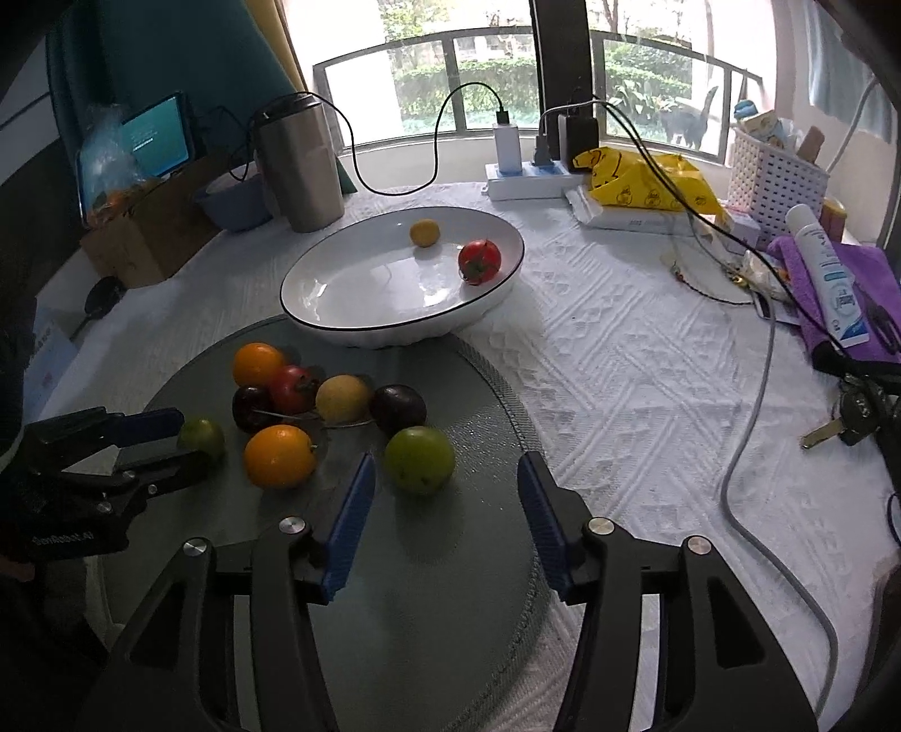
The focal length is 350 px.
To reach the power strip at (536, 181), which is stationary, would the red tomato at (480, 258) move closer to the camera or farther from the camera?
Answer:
Farther.
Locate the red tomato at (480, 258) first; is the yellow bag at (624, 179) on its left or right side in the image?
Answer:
Right.
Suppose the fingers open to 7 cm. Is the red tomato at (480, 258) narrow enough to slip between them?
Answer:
Yes.
